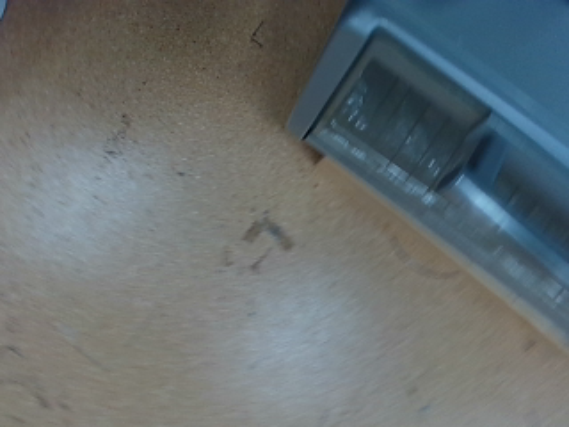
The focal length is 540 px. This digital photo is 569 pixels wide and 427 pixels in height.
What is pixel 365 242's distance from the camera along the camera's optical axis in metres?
0.531

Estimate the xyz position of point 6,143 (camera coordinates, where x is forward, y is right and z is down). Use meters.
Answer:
(0.497, -0.260, -0.062)

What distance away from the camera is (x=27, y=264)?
49.5cm

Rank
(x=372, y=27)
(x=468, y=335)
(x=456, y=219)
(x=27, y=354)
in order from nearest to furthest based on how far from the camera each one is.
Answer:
(x=372, y=27), (x=456, y=219), (x=27, y=354), (x=468, y=335)

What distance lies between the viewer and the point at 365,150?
43.8cm

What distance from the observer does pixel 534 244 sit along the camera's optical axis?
0.920ft

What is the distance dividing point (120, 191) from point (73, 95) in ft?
0.321

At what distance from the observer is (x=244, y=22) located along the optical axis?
52.6 cm

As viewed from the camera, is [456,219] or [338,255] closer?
[456,219]

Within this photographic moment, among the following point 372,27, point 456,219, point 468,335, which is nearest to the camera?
point 372,27

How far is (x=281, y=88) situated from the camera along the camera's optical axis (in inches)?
20.78

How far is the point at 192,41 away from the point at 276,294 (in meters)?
0.253

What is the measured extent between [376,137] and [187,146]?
0.187 meters

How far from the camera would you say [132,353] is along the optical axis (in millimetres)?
502

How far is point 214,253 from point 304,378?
14.7 cm

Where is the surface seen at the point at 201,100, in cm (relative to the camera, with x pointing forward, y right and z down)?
(51.9, -8.7, -10.5)

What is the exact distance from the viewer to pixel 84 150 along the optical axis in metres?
0.505

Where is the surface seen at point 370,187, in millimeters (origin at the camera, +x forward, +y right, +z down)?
(463, 66, -20)

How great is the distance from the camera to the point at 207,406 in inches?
19.99

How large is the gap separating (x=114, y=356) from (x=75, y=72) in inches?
10.41

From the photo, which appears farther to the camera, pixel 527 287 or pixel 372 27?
pixel 527 287

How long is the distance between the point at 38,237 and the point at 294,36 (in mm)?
304
